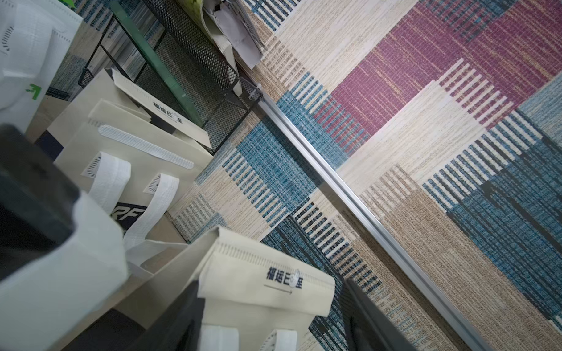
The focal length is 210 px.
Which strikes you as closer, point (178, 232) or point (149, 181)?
point (149, 181)

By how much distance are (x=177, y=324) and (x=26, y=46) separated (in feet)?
0.968

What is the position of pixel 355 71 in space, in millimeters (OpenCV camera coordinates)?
(166, -218, 479)

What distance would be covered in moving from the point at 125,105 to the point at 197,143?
0.077m

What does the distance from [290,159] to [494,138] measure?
40.9 centimetres

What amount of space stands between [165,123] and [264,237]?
1.273 ft

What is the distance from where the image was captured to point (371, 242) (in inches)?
19.11

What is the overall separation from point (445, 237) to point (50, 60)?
68.2 cm

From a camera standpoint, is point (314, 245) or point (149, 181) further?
point (314, 245)

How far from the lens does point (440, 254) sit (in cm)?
45.7

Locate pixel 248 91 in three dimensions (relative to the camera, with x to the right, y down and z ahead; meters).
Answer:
(-0.078, -0.187, 0.493)

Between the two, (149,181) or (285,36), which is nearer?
(149,181)

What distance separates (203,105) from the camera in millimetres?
556

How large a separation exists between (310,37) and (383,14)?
158 millimetres

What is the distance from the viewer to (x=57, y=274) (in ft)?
0.163

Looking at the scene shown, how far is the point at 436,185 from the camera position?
453mm

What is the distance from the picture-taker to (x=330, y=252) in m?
0.505

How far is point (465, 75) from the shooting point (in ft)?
1.428

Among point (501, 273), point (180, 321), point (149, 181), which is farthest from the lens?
point (501, 273)

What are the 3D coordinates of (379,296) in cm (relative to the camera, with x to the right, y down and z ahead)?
(22.4, 25.9, 48.5)

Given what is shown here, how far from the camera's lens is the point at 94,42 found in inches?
21.16

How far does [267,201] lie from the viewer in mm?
533

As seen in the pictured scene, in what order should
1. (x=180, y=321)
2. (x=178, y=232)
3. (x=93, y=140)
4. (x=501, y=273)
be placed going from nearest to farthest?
(x=180, y=321) → (x=93, y=140) → (x=501, y=273) → (x=178, y=232)
